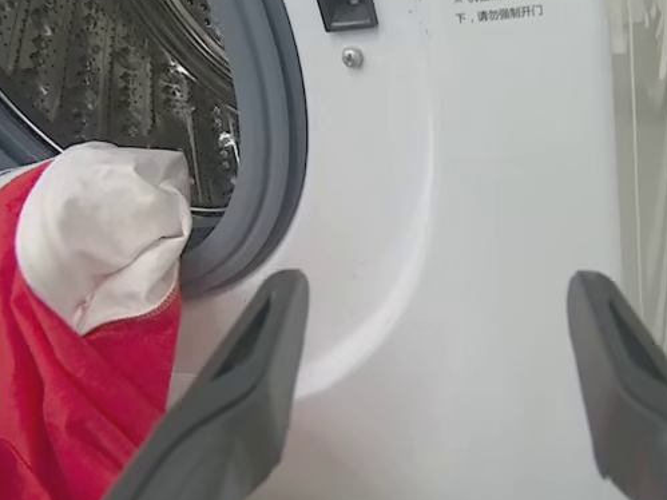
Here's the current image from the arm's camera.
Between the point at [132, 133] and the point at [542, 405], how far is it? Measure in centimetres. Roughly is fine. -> Around 48 cm.
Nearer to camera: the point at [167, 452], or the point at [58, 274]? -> Should be the point at [167, 452].
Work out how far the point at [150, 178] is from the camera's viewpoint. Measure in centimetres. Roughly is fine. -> It's 34 cm away.
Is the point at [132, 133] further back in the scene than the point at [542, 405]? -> Yes
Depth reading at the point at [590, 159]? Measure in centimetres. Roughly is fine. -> That's 21 cm.
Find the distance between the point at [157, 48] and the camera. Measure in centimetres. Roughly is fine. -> Roughly 66 cm from the viewpoint.
